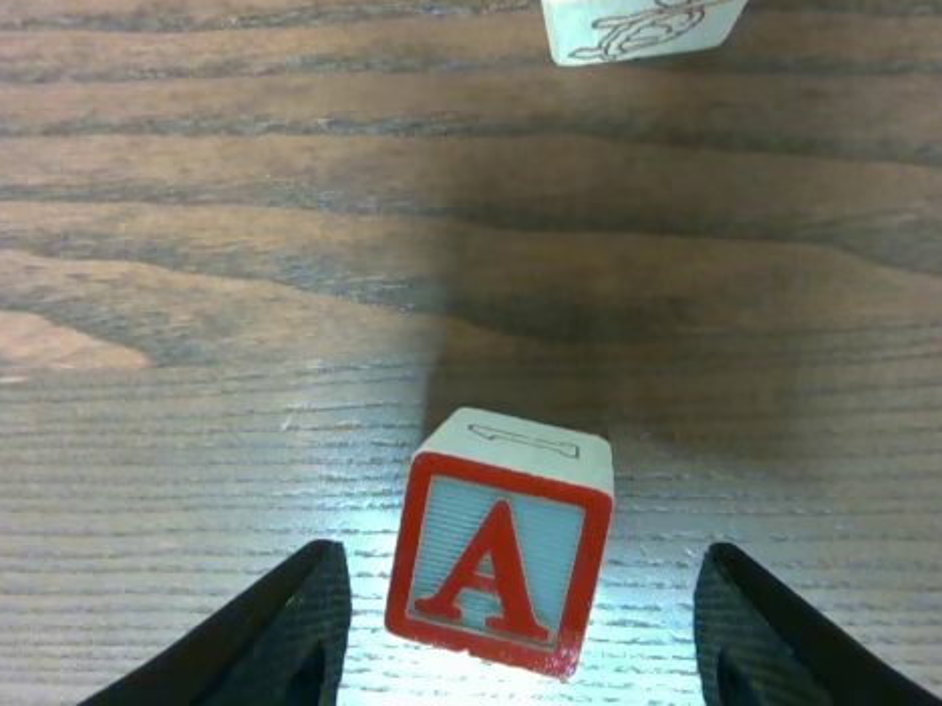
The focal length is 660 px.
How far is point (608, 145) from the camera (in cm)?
11.5
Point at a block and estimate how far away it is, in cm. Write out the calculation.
Position in the image: (508, 493)
Edge pixels: (403, 518), (600, 562)
Span in the image = √((600 - 403)² + (562 - 518)²) = 202 px
Physical span ≈ 2.7 cm
Distance from the camera = focal length · physical span / span in the image = 660 · 2.7 / 202 = 8.8 cm
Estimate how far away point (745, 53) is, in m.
0.111
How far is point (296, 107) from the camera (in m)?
0.121
